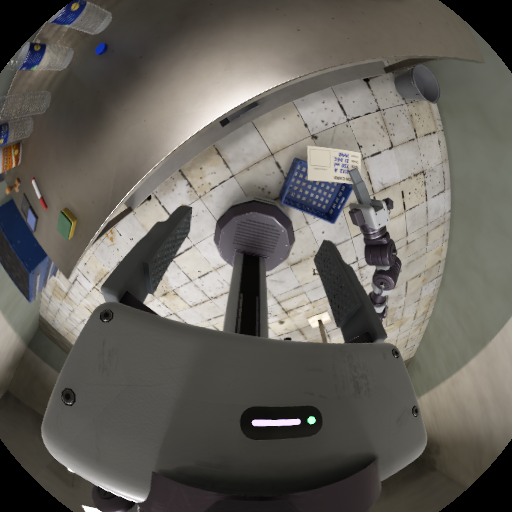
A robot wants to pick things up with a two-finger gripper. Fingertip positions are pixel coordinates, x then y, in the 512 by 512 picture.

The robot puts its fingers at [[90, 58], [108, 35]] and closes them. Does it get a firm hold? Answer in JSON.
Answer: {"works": false, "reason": "slips"}

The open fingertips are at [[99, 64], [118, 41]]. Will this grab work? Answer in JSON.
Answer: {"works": false, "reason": "misses"}

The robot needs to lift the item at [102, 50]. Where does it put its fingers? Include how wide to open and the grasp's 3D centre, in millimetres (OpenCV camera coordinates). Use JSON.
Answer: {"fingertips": [[96, 58], [109, 39]], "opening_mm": 55, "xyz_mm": [-356, -480, 130]}

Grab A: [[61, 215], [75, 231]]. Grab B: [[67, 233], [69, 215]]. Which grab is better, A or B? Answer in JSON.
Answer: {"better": "A", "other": "finger_hits_object"}

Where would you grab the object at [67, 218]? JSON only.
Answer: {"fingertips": [[64, 205], [77, 224]]}

